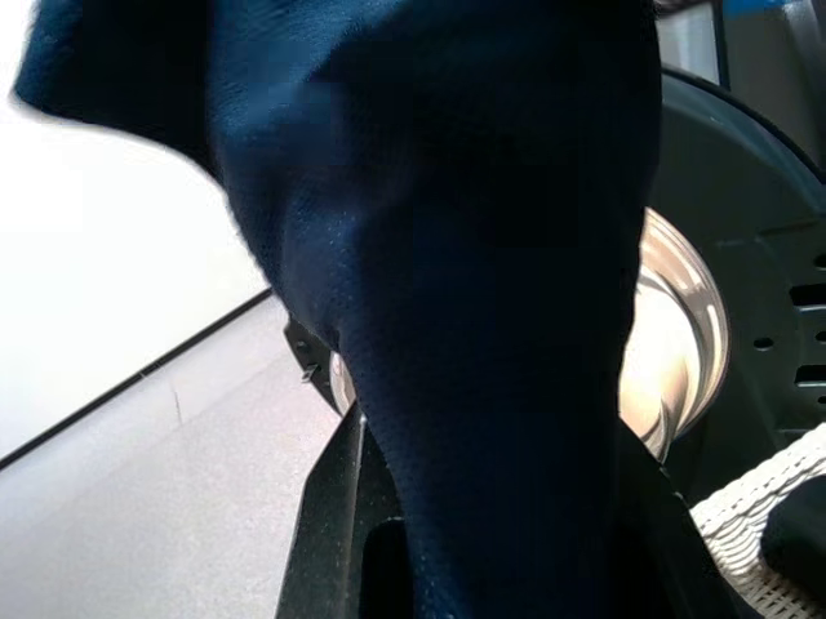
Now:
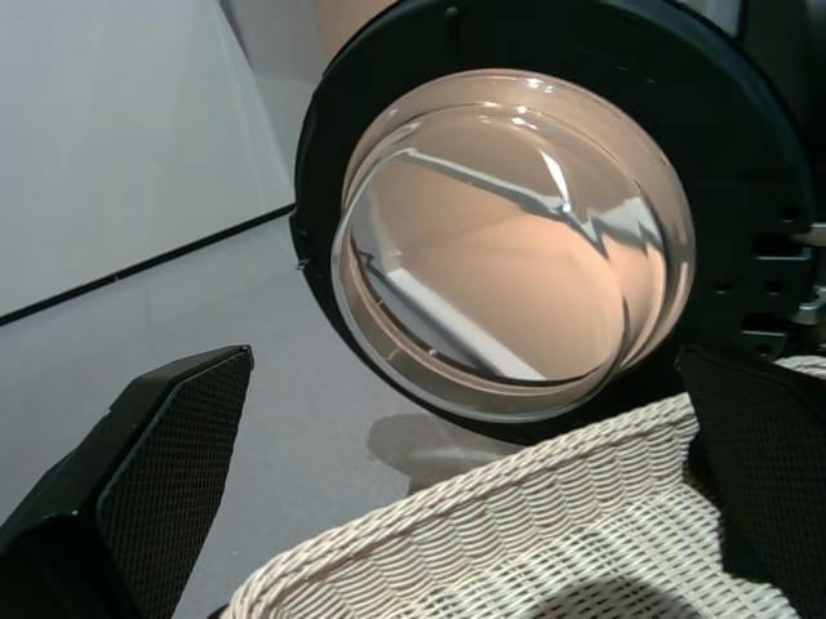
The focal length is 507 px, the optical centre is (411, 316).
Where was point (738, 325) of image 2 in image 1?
[791, 379]
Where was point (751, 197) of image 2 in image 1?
[777, 251]
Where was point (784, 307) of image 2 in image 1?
out of view
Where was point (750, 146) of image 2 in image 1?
[764, 200]
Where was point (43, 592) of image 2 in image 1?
on the gripper
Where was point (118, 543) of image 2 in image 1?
on the gripper
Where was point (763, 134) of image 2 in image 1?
[776, 186]
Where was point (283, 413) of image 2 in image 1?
hidden
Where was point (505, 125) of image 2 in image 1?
hidden
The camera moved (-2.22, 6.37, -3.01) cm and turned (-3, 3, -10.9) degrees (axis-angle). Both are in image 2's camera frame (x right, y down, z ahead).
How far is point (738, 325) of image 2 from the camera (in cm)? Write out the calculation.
Match in image 1: (791, 379)
Lens distortion: small
Corrected for the turn = (791, 379) rotated by (3, -3, 10.9) degrees = (733, 416)
Disparity in y = 416 - 325 = 91 px
Pixels from centre = 416 - 316 = 100 px
Depth = (focal length * move down - pixels from centre * move ahead) / disparity = (507 * 6.37 - 100 * (-3.01)) / 91 = (3229.59 - (-301)) / 91 = 3530.59 / 91 = 38.8 cm
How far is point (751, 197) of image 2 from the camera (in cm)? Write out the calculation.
Match in image 1: (777, 251)
Lens distortion: small
Corrected for the turn = (777, 251) rotated by (3, -3, 10.9) degrees = (748, 293)
Disparity in y = 293 - 197 = 96 px
Pixels from centre = 293 - 316 = -23 px
Depth = (focal length * move down - pixels from centre * move ahead) / disparity = (507 * 6.37 - (-23) * (-3.01)) / 96 = (3229.59 - 69.23) / 96 = 3160.36 / 96 = 32.9 cm
